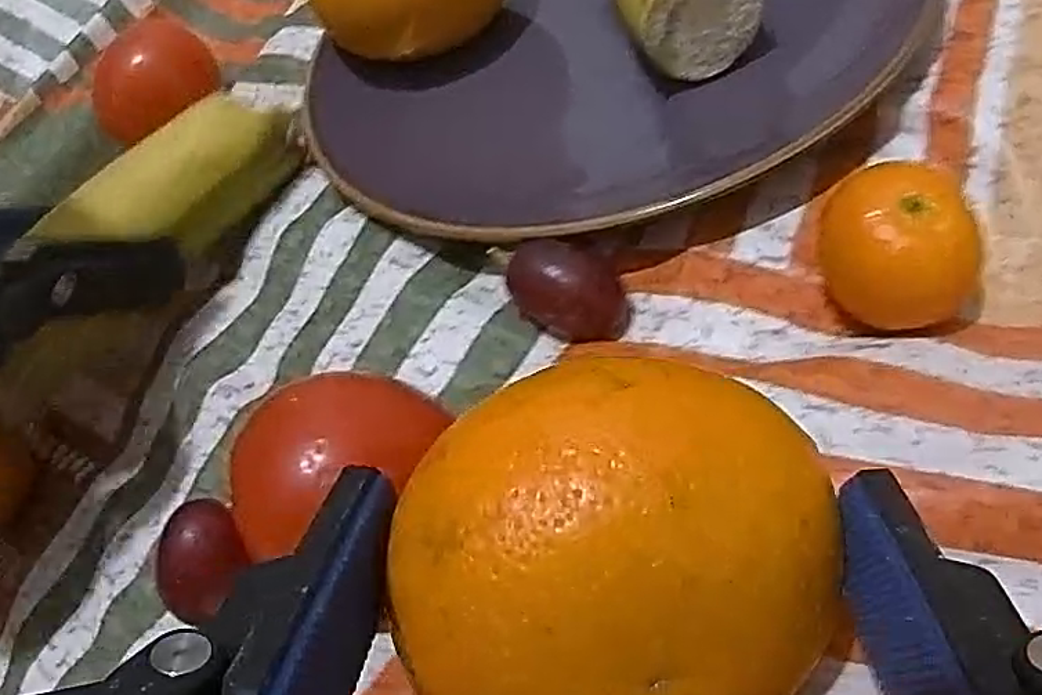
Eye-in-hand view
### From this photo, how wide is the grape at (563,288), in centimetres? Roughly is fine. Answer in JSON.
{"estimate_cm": 2}

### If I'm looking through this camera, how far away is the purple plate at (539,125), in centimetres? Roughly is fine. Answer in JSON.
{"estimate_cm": 23}

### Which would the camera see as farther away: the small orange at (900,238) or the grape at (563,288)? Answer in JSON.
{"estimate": "grape"}

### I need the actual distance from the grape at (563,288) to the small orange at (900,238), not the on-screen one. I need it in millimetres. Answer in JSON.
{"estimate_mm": 70}

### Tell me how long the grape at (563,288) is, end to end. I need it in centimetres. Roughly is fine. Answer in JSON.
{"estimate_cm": 3}

